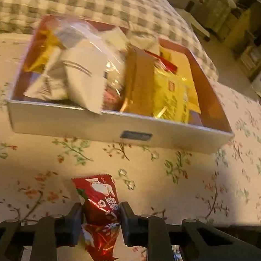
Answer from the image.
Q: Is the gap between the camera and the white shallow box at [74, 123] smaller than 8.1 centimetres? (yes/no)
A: No
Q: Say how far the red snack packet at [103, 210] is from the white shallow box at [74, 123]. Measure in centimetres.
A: 8.7
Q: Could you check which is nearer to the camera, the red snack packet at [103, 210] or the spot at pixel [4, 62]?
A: red snack packet at [103, 210]
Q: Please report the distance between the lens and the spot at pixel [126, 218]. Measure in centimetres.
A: 10.9
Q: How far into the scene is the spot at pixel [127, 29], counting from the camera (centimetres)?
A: 28.5
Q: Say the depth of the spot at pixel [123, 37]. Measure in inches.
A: 10.2
